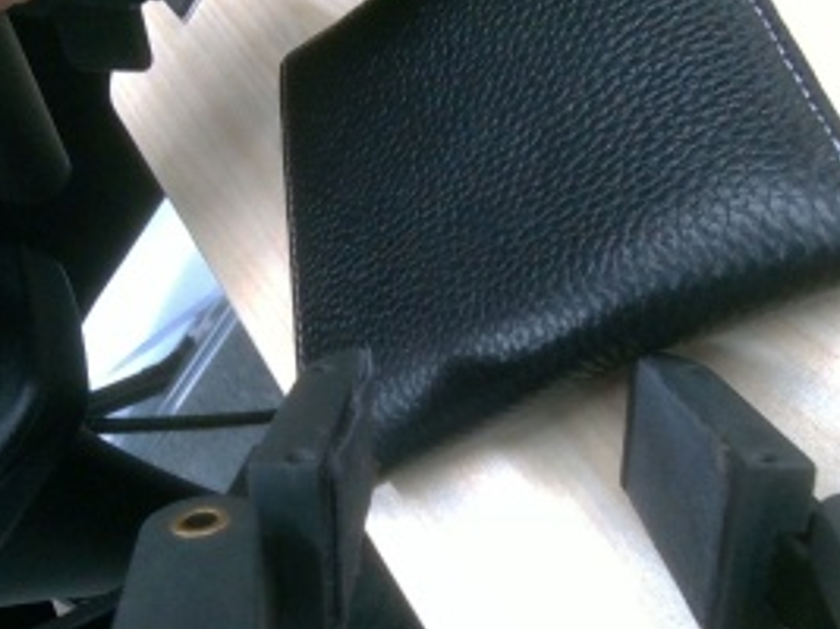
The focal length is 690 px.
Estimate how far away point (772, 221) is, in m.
0.092
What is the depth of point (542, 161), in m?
0.115
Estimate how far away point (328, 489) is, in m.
0.069
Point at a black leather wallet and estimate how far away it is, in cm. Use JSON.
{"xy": [586, 180], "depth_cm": 10.9}
